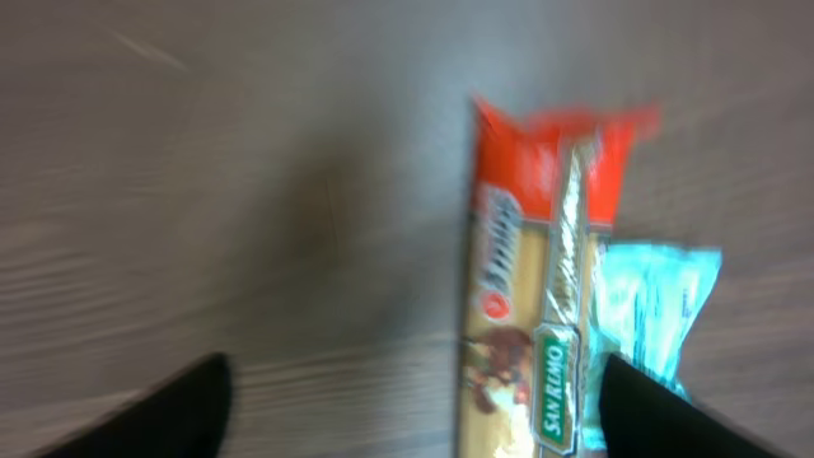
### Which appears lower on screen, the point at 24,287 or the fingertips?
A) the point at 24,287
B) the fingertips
B

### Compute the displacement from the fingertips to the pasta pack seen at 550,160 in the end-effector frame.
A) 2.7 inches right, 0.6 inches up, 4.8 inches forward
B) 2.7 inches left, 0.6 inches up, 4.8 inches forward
A

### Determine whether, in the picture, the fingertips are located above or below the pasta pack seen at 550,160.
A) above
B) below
B

